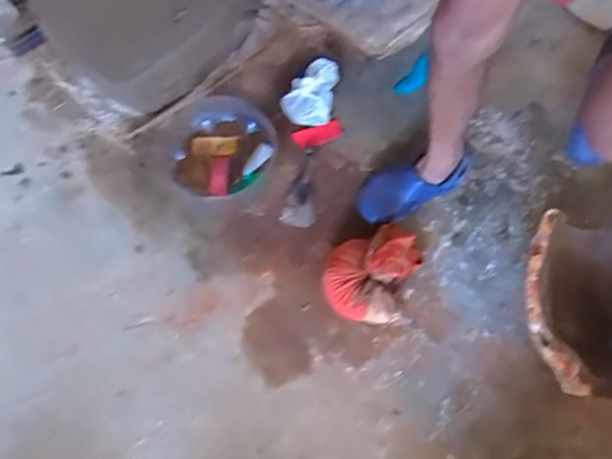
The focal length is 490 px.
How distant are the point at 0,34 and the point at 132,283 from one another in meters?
0.746

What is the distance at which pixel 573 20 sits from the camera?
1.186 meters

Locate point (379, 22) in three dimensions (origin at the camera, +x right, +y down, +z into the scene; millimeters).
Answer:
(184, -515, 1226)

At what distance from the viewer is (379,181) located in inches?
42.09

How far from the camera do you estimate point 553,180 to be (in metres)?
1.095

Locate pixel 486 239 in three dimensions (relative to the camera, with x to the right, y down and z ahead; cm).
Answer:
(38.6, 2.1, 105.7)

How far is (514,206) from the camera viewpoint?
42.28 inches

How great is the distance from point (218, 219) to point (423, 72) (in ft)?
1.930

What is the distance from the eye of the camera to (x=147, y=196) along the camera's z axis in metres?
1.083

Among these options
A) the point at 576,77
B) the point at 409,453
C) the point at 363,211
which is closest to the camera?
the point at 409,453

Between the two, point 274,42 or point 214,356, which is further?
point 274,42

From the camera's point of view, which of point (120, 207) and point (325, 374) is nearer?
point (325, 374)

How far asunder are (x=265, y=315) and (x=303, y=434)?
240 mm

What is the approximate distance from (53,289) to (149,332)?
228 millimetres

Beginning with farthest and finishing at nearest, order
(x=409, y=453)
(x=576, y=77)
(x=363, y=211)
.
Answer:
(x=576, y=77)
(x=363, y=211)
(x=409, y=453)

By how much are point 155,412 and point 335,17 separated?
1002 mm

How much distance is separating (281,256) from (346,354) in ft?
0.802

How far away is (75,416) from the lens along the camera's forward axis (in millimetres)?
957

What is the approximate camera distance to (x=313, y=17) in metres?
1.248

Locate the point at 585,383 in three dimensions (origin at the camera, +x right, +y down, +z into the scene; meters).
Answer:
(0.465, 0.256, 0.822)

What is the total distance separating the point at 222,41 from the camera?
1.166 meters

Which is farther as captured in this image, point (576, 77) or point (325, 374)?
point (576, 77)

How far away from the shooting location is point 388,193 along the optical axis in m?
1.054
